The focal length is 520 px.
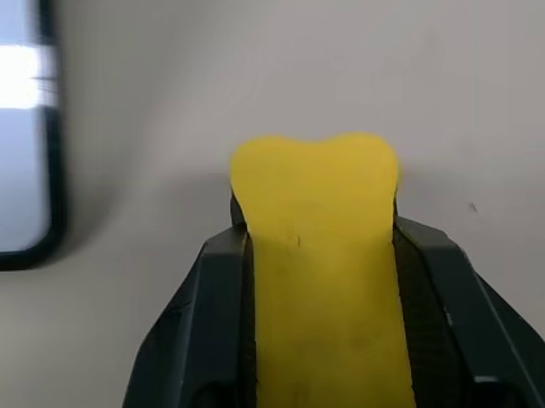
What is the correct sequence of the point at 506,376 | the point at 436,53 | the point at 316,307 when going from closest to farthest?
the point at 506,376
the point at 316,307
the point at 436,53

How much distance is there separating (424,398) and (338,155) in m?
0.047

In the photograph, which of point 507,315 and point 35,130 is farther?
point 35,130

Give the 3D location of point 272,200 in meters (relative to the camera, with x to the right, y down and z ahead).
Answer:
(0.000, -0.001, 0.095)

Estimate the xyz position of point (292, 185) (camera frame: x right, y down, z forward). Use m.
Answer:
(0.004, -0.004, 0.097)

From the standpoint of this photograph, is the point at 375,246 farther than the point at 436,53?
No

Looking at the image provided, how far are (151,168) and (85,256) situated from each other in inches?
0.89

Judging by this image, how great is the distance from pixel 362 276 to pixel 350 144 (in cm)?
2.8

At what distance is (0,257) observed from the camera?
9.7 centimetres

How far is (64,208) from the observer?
0.328 ft

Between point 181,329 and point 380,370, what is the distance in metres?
0.033

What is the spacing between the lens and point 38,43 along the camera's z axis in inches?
3.86

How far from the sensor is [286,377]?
0.080 metres

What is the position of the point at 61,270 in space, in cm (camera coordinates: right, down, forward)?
(-4.1, 1.3, 9.8)

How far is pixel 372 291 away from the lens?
87mm

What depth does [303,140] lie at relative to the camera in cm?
10.7

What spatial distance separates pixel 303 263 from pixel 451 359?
31mm

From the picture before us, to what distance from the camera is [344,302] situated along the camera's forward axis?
0.281 feet

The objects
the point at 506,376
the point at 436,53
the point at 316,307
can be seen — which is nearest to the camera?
the point at 506,376

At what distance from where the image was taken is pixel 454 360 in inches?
2.51

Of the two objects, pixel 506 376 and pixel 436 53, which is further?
pixel 436 53

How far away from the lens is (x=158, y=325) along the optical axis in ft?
0.229
